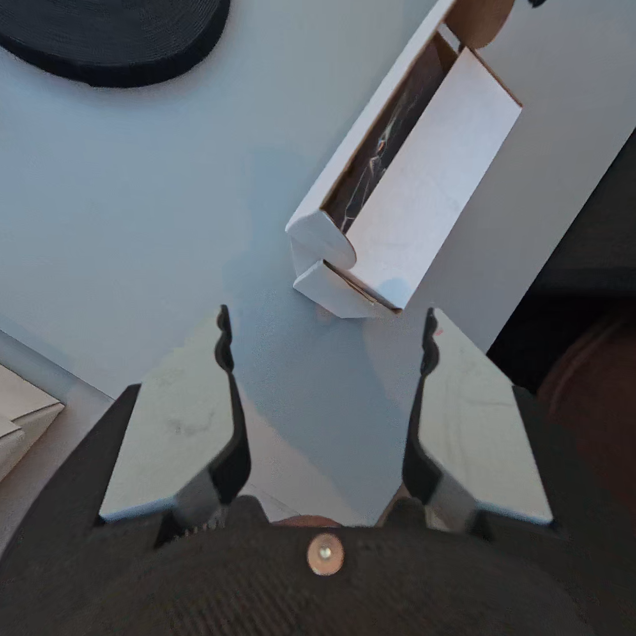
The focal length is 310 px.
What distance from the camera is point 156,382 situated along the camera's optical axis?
8.9 cm

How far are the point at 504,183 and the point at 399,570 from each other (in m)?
0.36

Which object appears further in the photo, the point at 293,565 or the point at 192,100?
the point at 192,100

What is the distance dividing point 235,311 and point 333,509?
192 mm

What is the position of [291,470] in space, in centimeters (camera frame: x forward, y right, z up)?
(26.2, -2.3, -13.1)

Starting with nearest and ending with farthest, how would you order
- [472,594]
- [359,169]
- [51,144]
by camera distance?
[472,594] < [359,169] < [51,144]

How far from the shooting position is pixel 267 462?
258 millimetres

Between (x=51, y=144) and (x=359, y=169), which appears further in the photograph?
(x=51, y=144)

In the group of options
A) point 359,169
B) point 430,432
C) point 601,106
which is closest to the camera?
point 430,432

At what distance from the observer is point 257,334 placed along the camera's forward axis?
25.9cm

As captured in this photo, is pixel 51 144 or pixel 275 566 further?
pixel 51 144

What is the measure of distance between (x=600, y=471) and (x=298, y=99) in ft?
1.32

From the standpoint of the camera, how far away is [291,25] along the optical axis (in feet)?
0.89

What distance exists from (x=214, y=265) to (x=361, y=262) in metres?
0.14

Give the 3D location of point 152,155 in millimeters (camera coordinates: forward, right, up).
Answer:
(247, -124, 121)

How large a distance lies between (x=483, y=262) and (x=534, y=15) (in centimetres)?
25.5

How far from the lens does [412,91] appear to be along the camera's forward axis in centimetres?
18.0

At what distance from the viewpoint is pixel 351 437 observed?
273 mm

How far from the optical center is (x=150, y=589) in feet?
0.15

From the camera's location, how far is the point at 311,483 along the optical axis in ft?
0.87

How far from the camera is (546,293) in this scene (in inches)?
12.66

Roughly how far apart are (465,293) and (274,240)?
186 mm

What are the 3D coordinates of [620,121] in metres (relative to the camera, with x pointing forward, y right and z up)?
(0.347, 0.333, 0.214)
